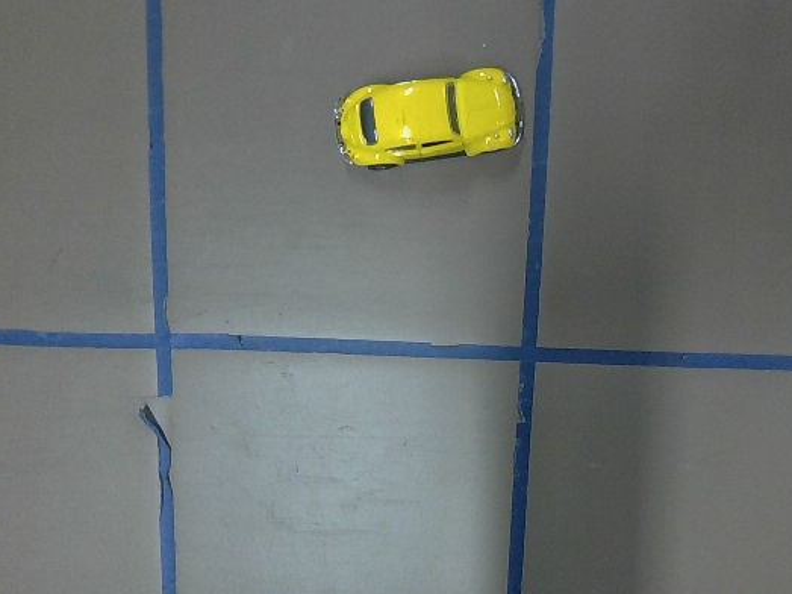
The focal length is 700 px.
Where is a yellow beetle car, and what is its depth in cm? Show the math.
Position in the image: (391, 125)
Edges: (336, 134), (520, 105)
Size in the image = √((520 − 336)² + (134 − 105)²) = 186 px
True size ≈ 11.2 cm
Distance from the camera = focal length × true size / size in the image = 700 × 11.2 / 186 = 42.2 cm
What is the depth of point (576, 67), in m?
0.430
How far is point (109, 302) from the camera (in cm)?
45.6
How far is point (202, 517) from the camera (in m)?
0.480
